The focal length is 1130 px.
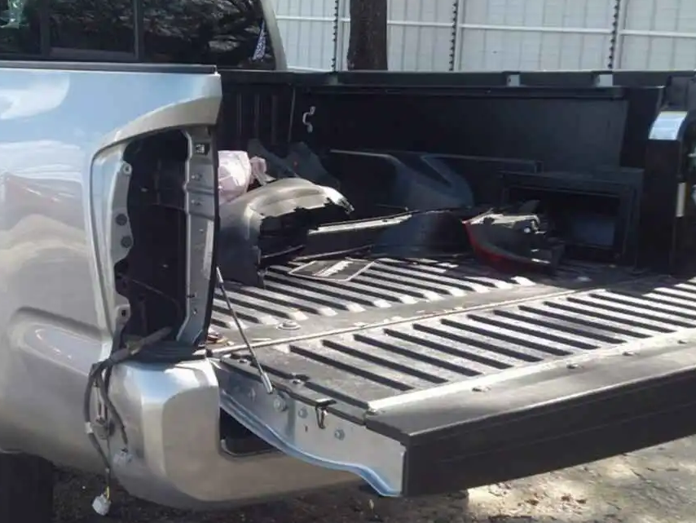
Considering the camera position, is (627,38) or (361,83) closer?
(361,83)

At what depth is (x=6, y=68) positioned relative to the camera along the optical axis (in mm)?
2547

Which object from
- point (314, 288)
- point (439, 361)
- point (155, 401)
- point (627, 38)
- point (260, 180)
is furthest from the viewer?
point (627, 38)

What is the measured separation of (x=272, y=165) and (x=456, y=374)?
1946mm

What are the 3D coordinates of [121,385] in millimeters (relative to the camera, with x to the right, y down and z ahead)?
(-456, 250, 2236)

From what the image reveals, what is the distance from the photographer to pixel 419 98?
14.2 feet

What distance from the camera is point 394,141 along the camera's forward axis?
442 centimetres

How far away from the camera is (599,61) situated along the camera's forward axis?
1383cm

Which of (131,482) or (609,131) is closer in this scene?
(131,482)

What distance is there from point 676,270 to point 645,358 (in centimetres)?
100

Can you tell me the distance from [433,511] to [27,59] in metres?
2.05

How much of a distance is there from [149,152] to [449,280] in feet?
4.62

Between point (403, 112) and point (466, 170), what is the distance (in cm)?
35

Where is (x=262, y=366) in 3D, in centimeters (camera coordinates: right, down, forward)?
(-19, 23, 249)

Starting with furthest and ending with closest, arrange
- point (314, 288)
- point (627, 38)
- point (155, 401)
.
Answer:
point (627, 38)
point (314, 288)
point (155, 401)

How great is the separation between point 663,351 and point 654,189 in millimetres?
960

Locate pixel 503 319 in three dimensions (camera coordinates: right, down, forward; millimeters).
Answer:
(411, 156, 3072)

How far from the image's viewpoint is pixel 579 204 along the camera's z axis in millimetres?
3954

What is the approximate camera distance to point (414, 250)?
3899 millimetres

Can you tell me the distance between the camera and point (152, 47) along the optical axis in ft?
13.8

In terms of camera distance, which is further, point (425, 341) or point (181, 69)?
point (425, 341)

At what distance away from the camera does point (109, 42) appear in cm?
404

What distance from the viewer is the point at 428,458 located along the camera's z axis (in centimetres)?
213
